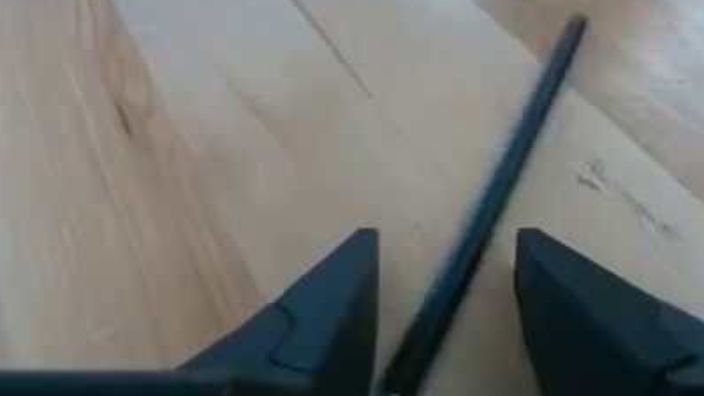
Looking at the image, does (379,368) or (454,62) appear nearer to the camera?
(379,368)

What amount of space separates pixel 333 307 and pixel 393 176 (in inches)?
2.22

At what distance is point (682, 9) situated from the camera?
0.484 ft

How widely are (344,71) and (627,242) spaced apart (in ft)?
0.259

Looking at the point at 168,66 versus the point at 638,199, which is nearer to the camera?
the point at 638,199

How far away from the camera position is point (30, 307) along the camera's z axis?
0.117 meters

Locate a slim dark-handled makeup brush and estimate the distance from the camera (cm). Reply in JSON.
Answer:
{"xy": [516, 164], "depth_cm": 12.4}

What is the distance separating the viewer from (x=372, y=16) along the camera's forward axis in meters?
0.156

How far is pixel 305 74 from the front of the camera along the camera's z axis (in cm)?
14.6

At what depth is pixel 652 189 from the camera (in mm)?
118

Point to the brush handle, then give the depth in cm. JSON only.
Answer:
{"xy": [423, 340], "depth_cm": 10.6}

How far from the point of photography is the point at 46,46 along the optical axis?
0.160 m

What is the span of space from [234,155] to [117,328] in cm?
4.4

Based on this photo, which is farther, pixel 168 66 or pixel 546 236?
pixel 168 66

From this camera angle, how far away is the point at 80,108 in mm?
146

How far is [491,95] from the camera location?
0.137 meters

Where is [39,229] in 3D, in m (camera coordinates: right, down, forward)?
(-0.066, 0.007, 0.127)

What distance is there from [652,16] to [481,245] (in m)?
0.087

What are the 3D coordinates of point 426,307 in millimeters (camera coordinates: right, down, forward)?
(14, 21, 110)
